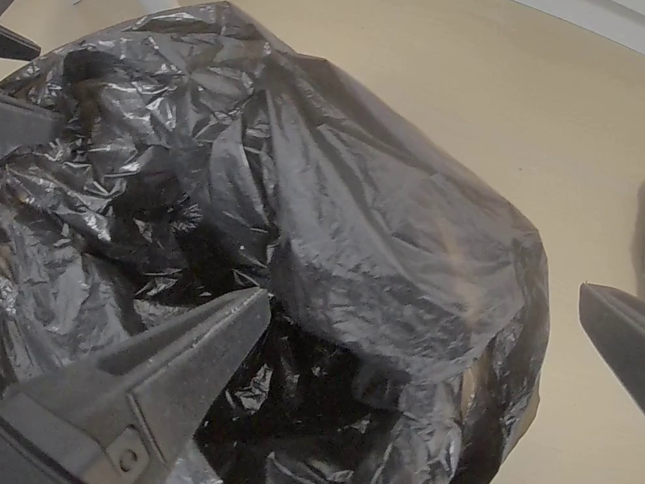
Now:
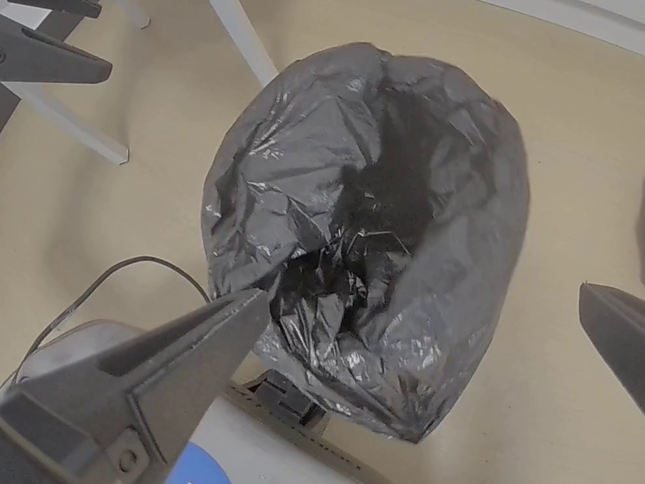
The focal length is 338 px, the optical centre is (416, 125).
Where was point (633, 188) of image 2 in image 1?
[628, 200]
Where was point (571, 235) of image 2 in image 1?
[559, 258]
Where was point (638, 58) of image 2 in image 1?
[629, 53]
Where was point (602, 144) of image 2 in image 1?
[593, 149]
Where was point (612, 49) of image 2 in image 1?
[601, 41]
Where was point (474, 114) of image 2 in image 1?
moved
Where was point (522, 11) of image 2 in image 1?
out of view
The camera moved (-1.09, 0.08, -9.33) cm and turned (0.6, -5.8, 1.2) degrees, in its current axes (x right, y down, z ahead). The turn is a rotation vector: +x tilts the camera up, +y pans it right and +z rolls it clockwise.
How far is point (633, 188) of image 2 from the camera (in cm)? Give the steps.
In image 1: (628, 200)
Lens distortion: too large to triangulate
Depth by eye ~ 45.8 cm
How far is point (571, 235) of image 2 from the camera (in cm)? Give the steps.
In image 1: (559, 258)
Lens distortion: too large to triangulate
Depth by eye ~ 43.1 cm
